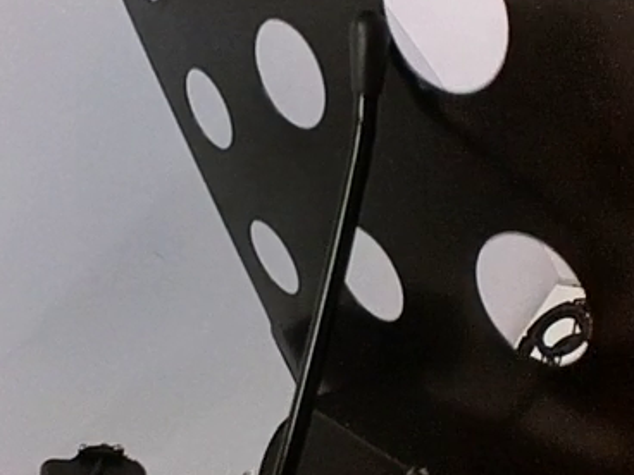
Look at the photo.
Prompt: Distance of the point at x=615, y=341 from camera < 6 inches? Write 1 for yes and 0 for no.
Response: 1

Prompt: Checking: how far is the point at x=261, y=324 from my camera right now in inches?
Response: approximately 25.2 inches

Prompt: Can you tell if the point at x=416, y=119 is closer to the camera than the point at x=312, y=123? Write 1 for yes and 0 for no.
Response: 1

Prompt: Measure the straight-line distance from the point at x=261, y=324 to the point at x=35, y=157. (Unit: inches)
Response: approximately 11.6 inches

Prompt: Is the point at x=35, y=157 out past 27 inches from the camera? Write 1 for yes and 0 for no.
Response: 0

